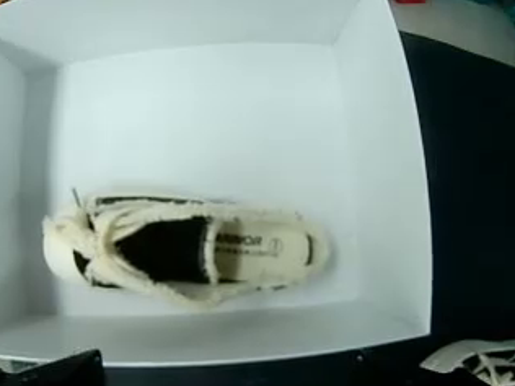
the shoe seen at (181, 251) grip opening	8.2 centimetres.
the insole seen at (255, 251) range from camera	31.5 centimetres.
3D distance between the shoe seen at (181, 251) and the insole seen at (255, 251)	6.9 centimetres.
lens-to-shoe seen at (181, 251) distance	28.9 centimetres.
